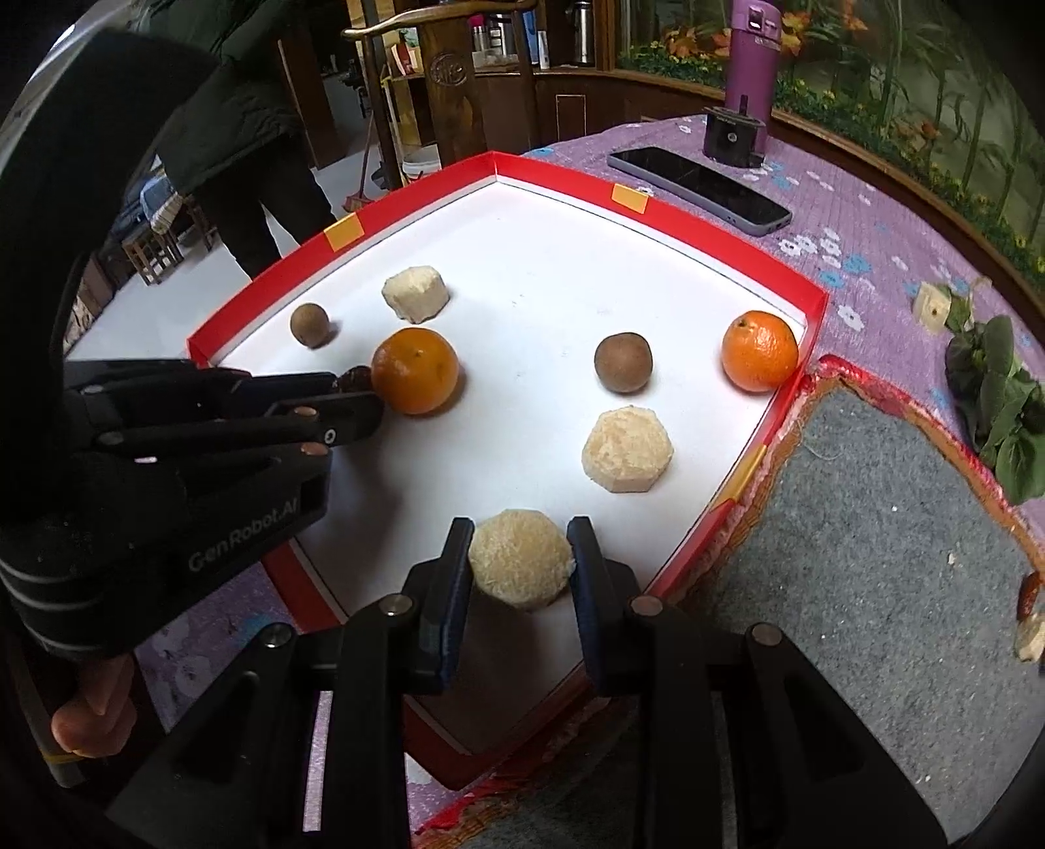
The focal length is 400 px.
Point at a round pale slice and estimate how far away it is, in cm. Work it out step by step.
Position in the image: (520, 555)
Opposite edges: (474, 534), (568, 579)
Size in pixels = √((568 - 474)² + (579 - 534)²) = 104 px
Real size ≈ 2.7 cm
Distance = focal length · real size / size in pixels = 400 · 2.7 / 104 = 10.4 cm
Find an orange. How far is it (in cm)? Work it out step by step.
Position in the image: (415, 366)
Opposite edges: (385, 401), (446, 340)
Size in pixels = √((446 - 385)² + (401 - 340)²) = 86 px
Real size ≈ 3.1 cm
Distance = focal length · real size / size in pixels = 400 · 3.1 / 86 = 14.4 cm
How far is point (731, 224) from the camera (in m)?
0.237
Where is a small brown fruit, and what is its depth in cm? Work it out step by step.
Position in the image: (622, 358)
Opposite edges: (623, 333), (623, 392)
Size in pixels = 392 - 333 = 59 px
Real size ≈ 2.2 cm
Distance = focal length · real size / size in pixels = 400 · 2.2 / 59 = 14.9 cm
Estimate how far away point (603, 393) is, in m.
0.156
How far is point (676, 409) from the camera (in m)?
0.150
